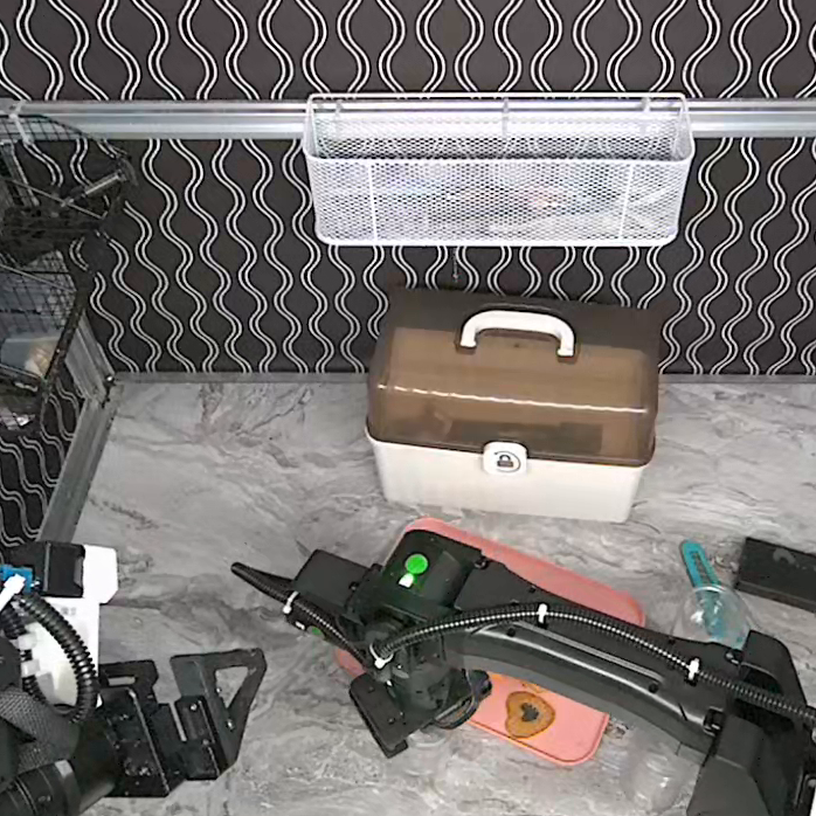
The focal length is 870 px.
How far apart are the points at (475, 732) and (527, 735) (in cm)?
5.4
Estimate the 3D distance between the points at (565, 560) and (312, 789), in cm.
38.2
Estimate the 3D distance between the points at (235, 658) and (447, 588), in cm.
14.3
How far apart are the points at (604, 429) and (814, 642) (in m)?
0.334
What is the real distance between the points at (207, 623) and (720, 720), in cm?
65.7
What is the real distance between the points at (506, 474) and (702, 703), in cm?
48.0
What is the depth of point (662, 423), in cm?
117.3
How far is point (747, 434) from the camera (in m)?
1.170
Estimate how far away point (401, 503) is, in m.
1.085
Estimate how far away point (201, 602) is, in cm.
100.5
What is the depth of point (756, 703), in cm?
56.5
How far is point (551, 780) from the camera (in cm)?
88.1
